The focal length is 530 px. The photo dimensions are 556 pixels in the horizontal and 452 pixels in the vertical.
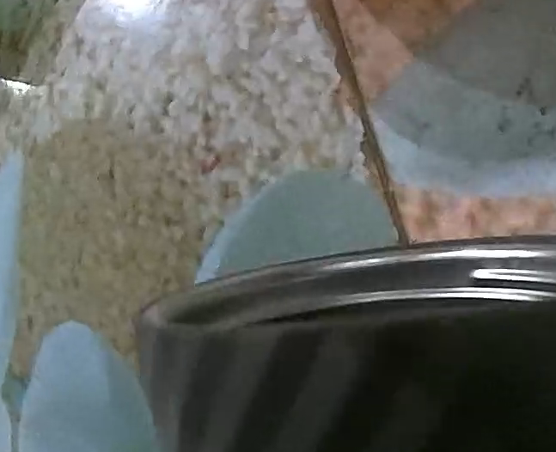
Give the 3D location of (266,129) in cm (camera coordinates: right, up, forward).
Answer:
(-0.3, 2.3, 12.7)

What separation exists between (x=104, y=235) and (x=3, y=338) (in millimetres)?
68

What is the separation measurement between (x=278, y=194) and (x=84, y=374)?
0.282 feet

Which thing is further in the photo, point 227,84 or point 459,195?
point 227,84

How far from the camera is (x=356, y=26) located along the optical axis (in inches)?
4.66

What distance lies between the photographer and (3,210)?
173 millimetres

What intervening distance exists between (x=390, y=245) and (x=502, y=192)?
2.7 cm

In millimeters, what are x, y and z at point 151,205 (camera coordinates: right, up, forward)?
(-35, 6, 142)

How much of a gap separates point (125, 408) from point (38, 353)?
0.043 m

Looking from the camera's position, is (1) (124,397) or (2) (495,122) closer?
(2) (495,122)

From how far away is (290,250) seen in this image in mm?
124

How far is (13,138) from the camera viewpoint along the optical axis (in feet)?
0.559

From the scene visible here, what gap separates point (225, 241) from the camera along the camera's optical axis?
0.433 ft

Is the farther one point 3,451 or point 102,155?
point 3,451

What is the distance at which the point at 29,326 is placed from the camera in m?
0.167

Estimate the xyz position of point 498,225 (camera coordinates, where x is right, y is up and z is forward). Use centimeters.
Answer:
(4.6, 0.1, 10.5)

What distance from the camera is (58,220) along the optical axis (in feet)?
0.521

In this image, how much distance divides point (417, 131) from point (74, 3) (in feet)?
0.413

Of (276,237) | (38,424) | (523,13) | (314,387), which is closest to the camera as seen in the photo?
(314,387)

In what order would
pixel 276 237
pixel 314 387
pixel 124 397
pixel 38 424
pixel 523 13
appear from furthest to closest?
pixel 38 424, pixel 124 397, pixel 276 237, pixel 523 13, pixel 314 387

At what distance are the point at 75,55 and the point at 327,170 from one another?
98mm

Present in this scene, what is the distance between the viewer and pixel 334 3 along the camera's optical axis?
0.121m

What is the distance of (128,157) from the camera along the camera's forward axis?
0.146 metres
